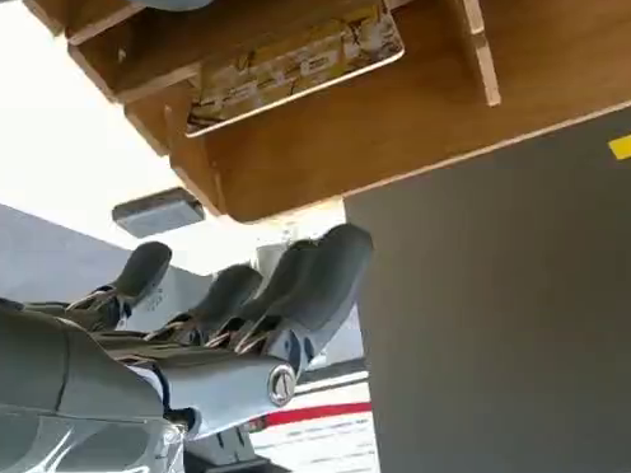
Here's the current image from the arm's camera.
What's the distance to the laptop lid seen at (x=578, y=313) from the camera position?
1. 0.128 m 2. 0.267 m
2.
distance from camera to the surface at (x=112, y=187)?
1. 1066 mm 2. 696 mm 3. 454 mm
3.
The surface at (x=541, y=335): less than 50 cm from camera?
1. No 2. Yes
2.
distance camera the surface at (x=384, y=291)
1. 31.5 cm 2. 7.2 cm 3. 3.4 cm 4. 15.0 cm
1.
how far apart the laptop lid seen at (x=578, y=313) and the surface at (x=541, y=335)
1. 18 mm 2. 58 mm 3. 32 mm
1.
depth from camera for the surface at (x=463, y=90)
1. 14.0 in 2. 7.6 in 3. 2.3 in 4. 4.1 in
2.
